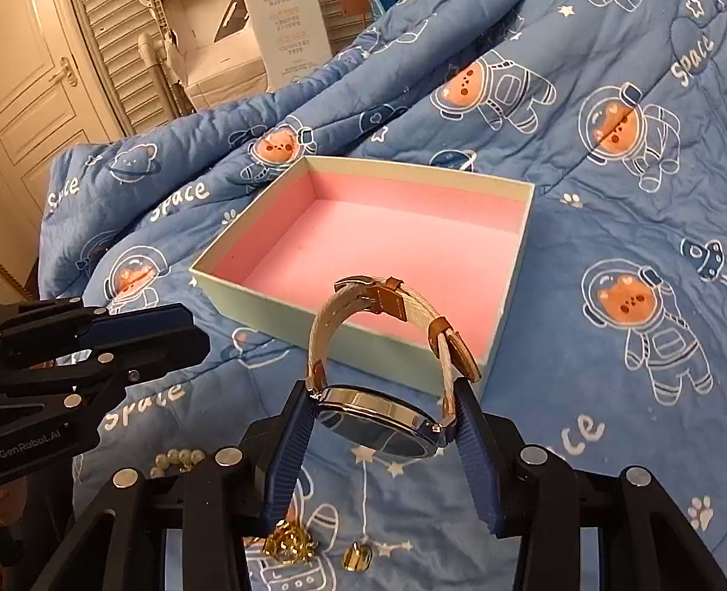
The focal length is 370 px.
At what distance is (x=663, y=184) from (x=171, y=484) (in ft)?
1.232

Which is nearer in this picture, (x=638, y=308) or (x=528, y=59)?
(x=638, y=308)

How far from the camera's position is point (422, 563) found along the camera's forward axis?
0.448 ft

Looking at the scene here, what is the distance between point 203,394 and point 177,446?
0.132ft

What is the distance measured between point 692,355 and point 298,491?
25.2cm

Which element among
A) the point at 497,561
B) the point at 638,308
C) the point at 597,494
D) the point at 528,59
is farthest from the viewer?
the point at 528,59

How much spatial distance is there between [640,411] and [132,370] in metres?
0.248

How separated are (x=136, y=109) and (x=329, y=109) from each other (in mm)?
1285

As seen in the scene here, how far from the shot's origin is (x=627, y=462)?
139 millimetres

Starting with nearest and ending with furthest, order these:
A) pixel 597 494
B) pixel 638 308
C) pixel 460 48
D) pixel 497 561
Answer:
pixel 597 494 → pixel 497 561 → pixel 638 308 → pixel 460 48

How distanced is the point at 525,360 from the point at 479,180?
131 millimetres

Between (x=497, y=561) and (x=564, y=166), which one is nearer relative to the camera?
(x=497, y=561)

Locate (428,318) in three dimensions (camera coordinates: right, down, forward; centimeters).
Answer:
(2.2, 0.8, 12.5)

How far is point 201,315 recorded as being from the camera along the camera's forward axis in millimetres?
264

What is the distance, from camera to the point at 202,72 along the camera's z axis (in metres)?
0.966

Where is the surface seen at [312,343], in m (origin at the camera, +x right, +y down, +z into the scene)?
(-0.018, 0.016, 0.125)

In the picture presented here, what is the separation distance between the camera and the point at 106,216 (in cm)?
30.9

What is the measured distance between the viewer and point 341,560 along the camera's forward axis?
0.471 feet

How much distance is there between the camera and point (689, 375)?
0.503 feet

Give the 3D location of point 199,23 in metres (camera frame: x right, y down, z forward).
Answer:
(-0.613, -0.976, 0.949)

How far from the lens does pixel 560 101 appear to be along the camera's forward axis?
25.1cm

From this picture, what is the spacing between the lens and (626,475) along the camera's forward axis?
0.059 meters

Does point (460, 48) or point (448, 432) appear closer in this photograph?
point (448, 432)
